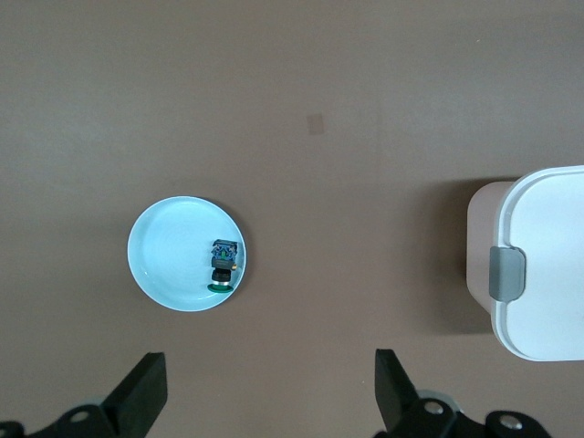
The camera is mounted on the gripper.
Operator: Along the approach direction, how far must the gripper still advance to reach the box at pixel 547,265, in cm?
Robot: 24.2 cm more.
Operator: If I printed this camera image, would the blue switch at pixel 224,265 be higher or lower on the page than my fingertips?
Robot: The blue switch at pixel 224,265 is higher in the camera image.
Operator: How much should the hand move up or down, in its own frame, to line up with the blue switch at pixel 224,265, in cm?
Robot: It's 3.6 cm down in the gripper's frame.
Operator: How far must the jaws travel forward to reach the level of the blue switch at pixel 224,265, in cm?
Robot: I'd say 37.3 cm.
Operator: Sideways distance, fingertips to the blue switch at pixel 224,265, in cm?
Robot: Just about 9.8 cm left.
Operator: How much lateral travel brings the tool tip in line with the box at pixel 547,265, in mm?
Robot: 302 mm right, roughly.
